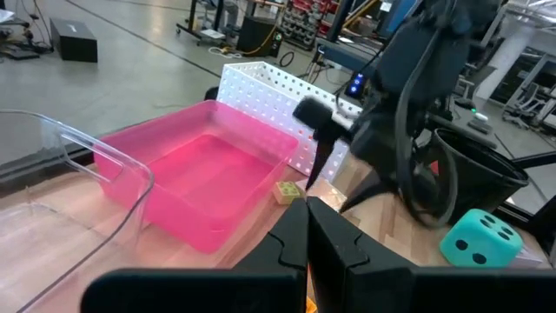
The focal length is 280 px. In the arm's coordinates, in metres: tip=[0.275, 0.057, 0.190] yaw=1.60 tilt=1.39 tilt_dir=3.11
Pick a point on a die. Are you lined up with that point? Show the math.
Die: pixel (481, 243)
Going straight down, the gripper lands: below the image
Gap right in the image: about 0.344 m
Gap up in the image: about 0.205 m
Image right, in the arm's axes = (cos(yaw), sin(yaw)) = (cos(1.60), sin(1.60)) = (-0.029, 1.000)
Image up, in the arm's axes = (-sin(yaw), cos(yaw)) = (-1.000, -0.029)
Move = gap right * image right + gap up * image up = 0.344 * (-0.029, 1.000) + 0.205 * (-1.000, -0.029) = (-0.215, 0.338) m
Target = tip + move = (0.275, 0.057) + (-0.215, 0.338) = (0.060, 0.395) m
Distance to move = sqrt((-0.215)^2 + 0.338^2) = 0.401 m
Lined up (within 0.02 m)? 0.401 >= 0.02, so no
